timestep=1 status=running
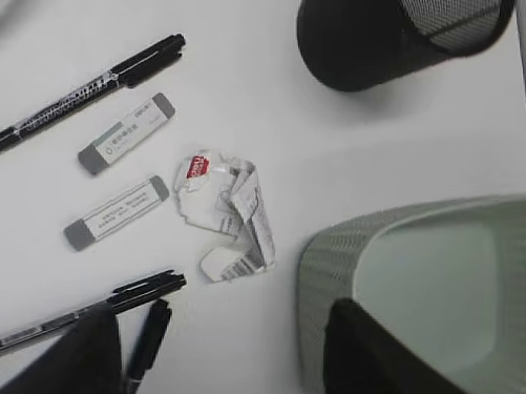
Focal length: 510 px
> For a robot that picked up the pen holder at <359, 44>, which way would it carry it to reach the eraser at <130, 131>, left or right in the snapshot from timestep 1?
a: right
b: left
b
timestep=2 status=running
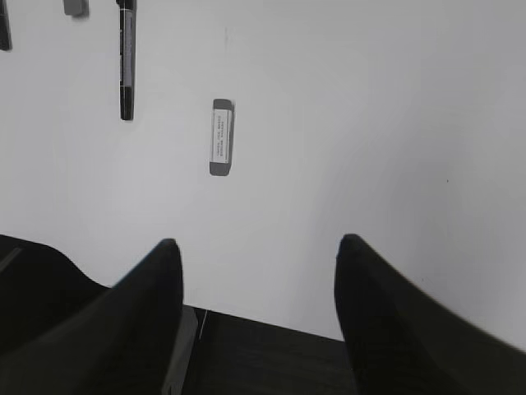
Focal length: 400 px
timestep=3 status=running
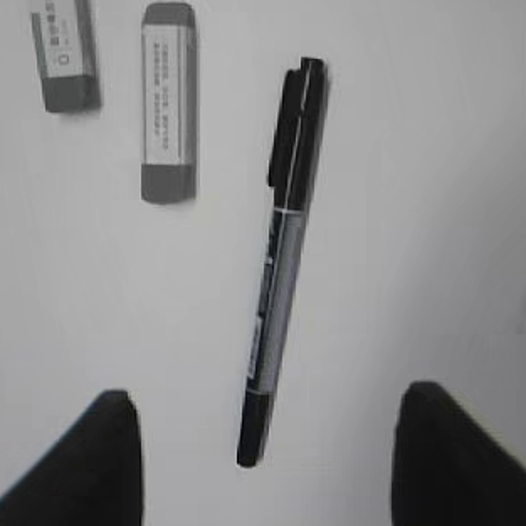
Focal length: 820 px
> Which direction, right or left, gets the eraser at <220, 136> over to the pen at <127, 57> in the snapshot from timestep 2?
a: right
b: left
b
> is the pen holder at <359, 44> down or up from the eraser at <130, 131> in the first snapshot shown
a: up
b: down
a
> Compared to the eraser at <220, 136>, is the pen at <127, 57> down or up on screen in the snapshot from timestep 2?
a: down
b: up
b
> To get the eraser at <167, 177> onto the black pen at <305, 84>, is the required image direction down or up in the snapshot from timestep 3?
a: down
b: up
b
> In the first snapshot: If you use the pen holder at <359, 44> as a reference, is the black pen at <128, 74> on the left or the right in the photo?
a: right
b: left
b
